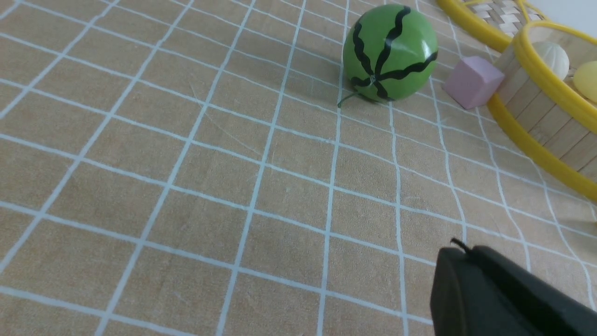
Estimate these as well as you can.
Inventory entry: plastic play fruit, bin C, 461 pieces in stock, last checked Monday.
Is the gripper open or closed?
It can't be told for sure, because only a dark part of what may be the gripper shows at the bottom right.
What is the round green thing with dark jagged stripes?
A toy watermelon
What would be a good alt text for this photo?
A toy watermelon and a small purple block sit beside a yellow-rimmed container on a tan surface with a pale grid of lines.
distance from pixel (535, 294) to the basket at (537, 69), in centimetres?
35.7
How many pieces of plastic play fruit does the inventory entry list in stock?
The entry lists 461 pieces in stock.
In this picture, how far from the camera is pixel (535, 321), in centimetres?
8.5
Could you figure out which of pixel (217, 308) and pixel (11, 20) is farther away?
pixel (11, 20)
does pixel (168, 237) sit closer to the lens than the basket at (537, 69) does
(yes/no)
Yes
